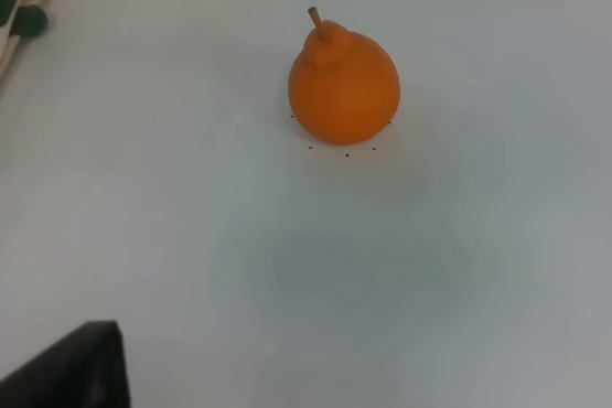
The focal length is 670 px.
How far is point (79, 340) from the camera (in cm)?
11.0
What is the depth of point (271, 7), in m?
0.546
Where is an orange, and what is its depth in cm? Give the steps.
Pixel: (343, 84)
Edges: (295, 61), (393, 116)
Span in pixels = √((393 - 295)² + (116 - 61)²) = 112 px
Physical span ≈ 7.0 cm
Depth = focal length × physical span / span in pixels = 670 × 7.0 / 112 = 41.9 cm
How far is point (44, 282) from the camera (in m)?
0.380
